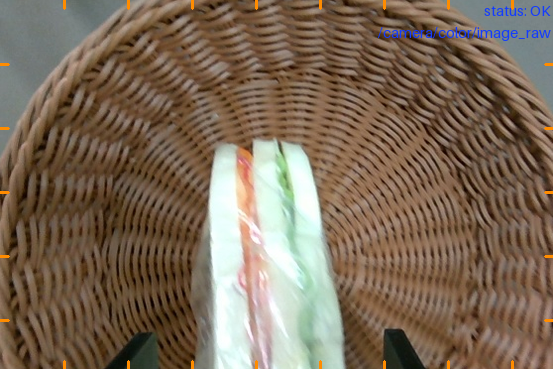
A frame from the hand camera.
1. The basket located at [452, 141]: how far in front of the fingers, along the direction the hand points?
The basket located at [452, 141]: 0.071 metres.
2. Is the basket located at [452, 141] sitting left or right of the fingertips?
Should be right.
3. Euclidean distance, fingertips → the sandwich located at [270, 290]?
Close to 0.025 metres.
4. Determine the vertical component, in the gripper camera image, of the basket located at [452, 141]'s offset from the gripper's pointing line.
0.073 metres up relative to the gripper axis.
